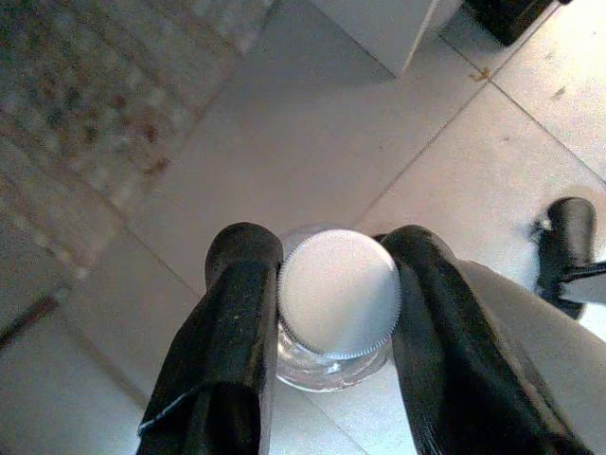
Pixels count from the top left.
In terms of distance to the camera, between the spot at pixel [85, 38] and the spot at pixel [431, 318] the larger belongs to the spot at pixel [85, 38].
From the viewpoint of this photo, the tiled floor located at [285, 142] is 0.631 metres away.
The picture puts the spot at pixel [253, 271] at a depth of 0.080 metres.
Comparing the spot at pixel [563, 128] with the spot at pixel [445, 247], the nearer to the camera is the spot at pixel [445, 247].
Measured from the camera, the spot at pixel [41, 70] is 0.670 metres away.
The picture puts the spot at pixel [464, 24] at a depth of 0.585 metres.
